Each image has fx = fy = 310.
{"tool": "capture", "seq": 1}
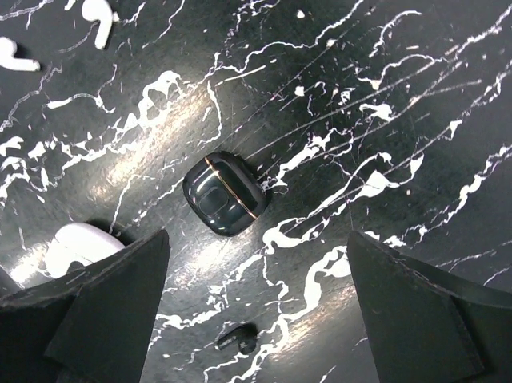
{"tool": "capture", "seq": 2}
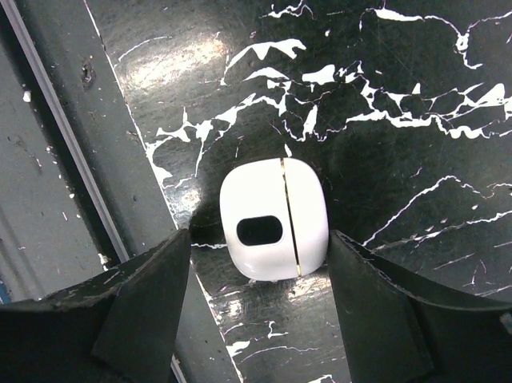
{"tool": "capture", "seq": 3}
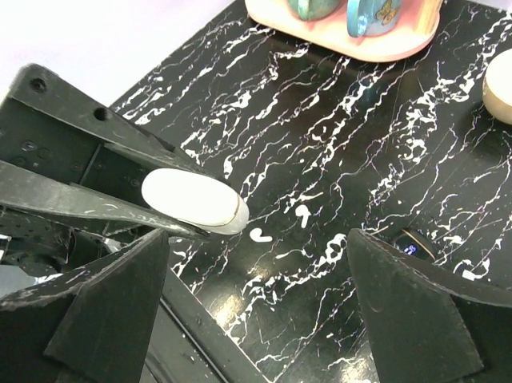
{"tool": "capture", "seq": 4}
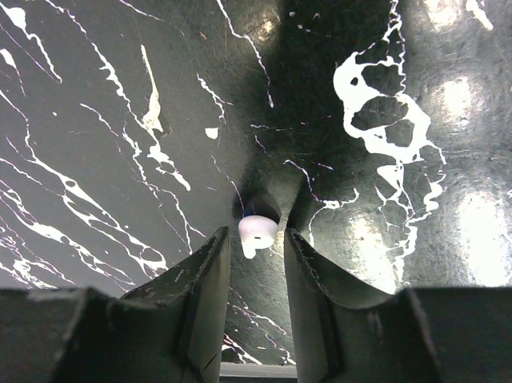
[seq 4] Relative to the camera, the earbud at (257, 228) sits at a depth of one hundred forty-two millimetres.
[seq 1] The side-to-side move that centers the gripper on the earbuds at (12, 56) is one hundred seventy-three millimetres left.
